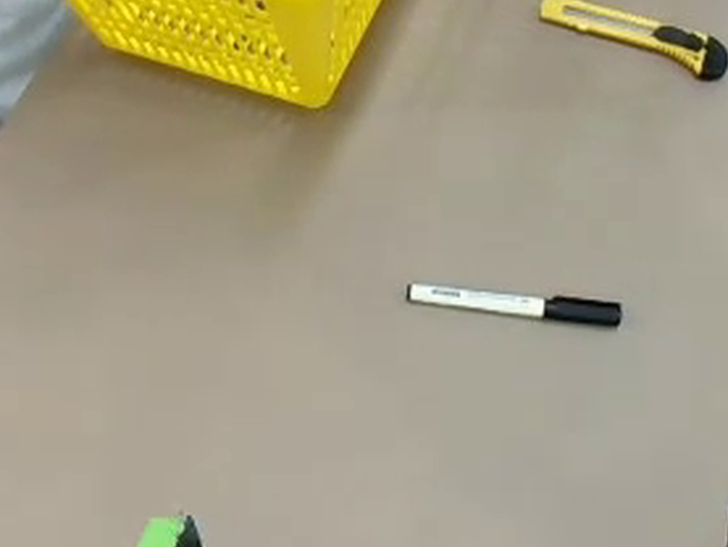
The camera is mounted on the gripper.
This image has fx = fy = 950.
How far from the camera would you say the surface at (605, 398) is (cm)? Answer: 57.3 cm.
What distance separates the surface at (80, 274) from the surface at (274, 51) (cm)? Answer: 20.0 cm.
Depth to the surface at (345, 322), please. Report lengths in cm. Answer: 60.3 cm.
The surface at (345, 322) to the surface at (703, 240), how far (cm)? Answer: 24.3 cm.
